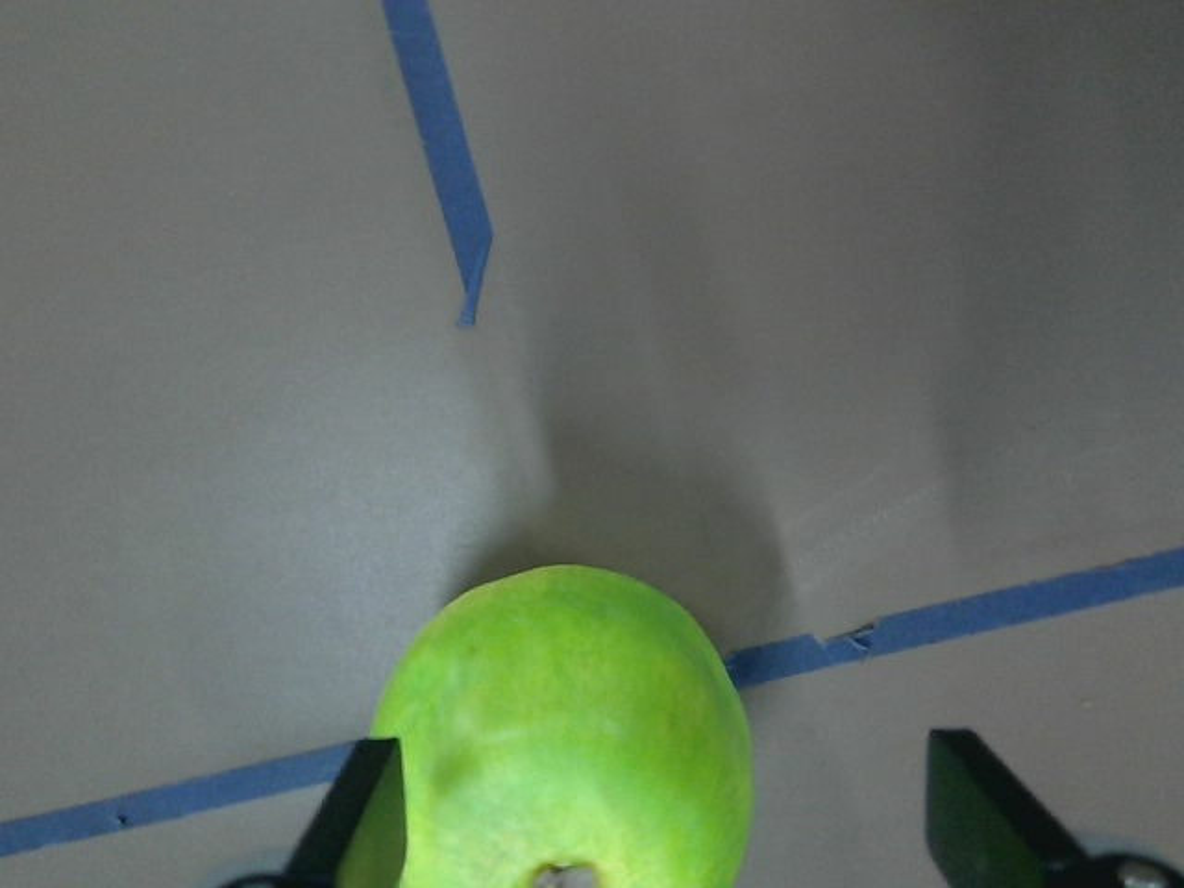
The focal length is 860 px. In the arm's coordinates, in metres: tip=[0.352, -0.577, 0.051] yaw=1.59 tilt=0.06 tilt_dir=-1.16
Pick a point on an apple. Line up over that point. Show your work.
Apple: pixel (567, 731)
Going straight down, the gripper lands at: (659, 753)
Gap right in the image ≈ -0.017 m
Gap up in the image ≈ 0.008 m
Image right, in the arm's axes = (cos(yaw), sin(yaw)) = (cos(1.59), sin(1.59)) = (-0.019, 1.000)
Image up, in the arm's axes = (-sin(yaw), cos(yaw)) = (-1.000, -0.019)
Move = gap right × image right + gap up × image up = -0.017 × (-0.019, 1.000) + 0.008 × (-1.000, -0.019) = (-0.008, -0.017) m
Goal = tip + move = (0.352, -0.577) + (-0.008, -0.017) = (0.344, -0.594) m
Distance to move = √((-0.008)² + (-0.017)²) = 0.019 m
Lined up before moving (within 0.02 m)? 0.019 < 0.02, so yes
